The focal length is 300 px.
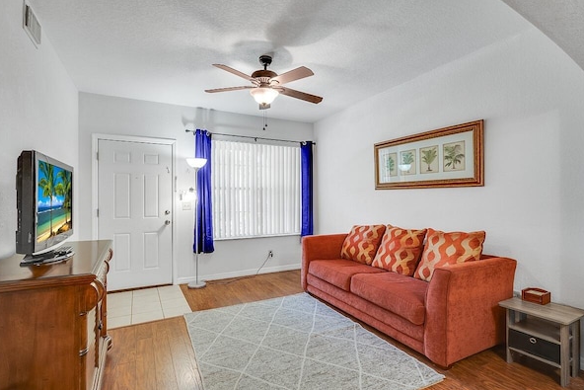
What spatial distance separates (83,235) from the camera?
3748 millimetres

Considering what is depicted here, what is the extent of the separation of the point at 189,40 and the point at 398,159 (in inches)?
102

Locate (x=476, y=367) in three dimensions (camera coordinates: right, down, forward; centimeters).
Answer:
(135, 126, 219)

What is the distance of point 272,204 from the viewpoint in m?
5.06

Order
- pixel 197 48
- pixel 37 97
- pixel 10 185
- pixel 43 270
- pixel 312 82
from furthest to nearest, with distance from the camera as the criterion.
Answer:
pixel 312 82
pixel 197 48
pixel 37 97
pixel 10 185
pixel 43 270

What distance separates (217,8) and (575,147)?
2.79m

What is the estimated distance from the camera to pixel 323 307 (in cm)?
335

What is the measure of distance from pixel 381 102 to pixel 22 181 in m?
3.70

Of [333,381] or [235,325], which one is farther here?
[235,325]

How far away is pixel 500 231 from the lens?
269 centimetres

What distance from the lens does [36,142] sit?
89.0 inches

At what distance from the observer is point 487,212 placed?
2793 mm

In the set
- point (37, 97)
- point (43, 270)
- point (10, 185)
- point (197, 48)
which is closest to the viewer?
point (43, 270)

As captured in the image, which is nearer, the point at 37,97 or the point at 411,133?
the point at 37,97

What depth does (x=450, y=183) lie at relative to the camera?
3.11 metres

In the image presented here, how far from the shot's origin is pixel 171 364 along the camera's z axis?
87.6 inches

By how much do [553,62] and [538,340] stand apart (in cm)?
206

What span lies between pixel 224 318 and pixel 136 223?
1.95m

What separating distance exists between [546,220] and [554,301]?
2.04 feet

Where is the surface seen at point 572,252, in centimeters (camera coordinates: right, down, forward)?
(208, 42, 225)

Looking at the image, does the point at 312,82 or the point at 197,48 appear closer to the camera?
the point at 197,48

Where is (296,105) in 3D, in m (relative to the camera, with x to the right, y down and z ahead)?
(0.06, -1.30, 4.37)

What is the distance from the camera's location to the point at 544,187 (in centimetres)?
241
